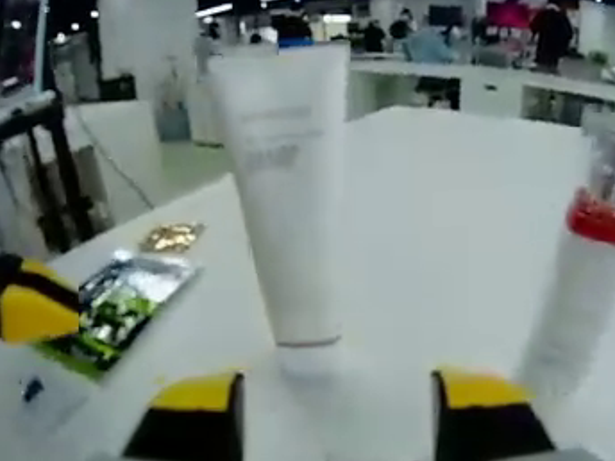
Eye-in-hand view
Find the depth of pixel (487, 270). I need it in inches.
12.7

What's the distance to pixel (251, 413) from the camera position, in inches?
8.3

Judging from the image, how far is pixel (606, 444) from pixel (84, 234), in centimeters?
86.6

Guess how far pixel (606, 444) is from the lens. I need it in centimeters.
13.9

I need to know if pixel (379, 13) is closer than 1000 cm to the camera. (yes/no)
Yes.

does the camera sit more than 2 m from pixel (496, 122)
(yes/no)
No.

